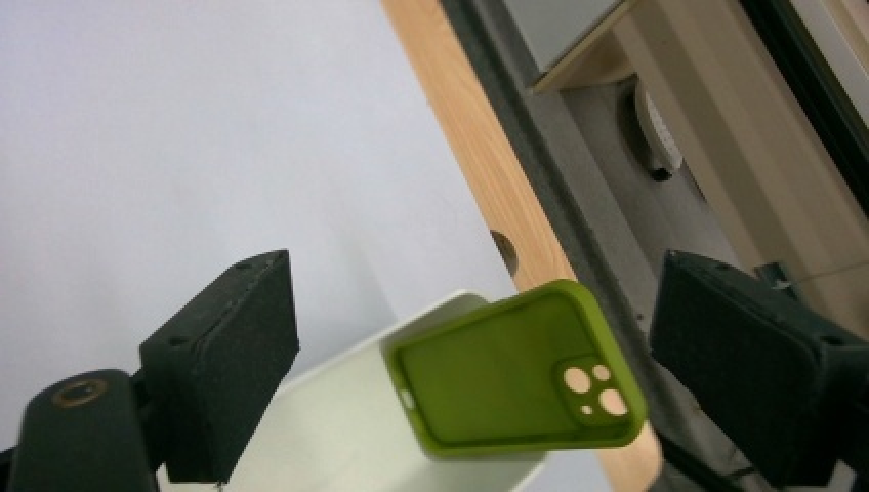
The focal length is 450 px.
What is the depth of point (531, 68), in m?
1.515
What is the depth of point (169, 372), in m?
0.063
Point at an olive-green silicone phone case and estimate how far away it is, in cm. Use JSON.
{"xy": [515, 382], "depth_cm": 22.8}
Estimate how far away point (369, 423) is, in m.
0.277
